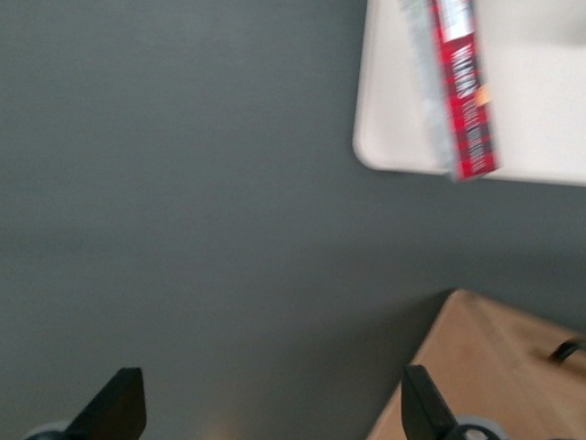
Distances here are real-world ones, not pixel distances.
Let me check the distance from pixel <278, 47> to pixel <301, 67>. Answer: 0.033 meters.
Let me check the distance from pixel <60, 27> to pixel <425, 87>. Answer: 0.412 meters.
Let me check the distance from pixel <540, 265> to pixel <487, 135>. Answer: 0.246 meters.
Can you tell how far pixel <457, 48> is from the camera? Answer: 0.380 meters.
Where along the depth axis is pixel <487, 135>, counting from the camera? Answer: 0.401 meters.
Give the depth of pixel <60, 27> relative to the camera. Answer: 0.499 meters.
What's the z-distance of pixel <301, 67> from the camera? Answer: 0.496 meters.
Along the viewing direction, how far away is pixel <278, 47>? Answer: 0.491 meters.
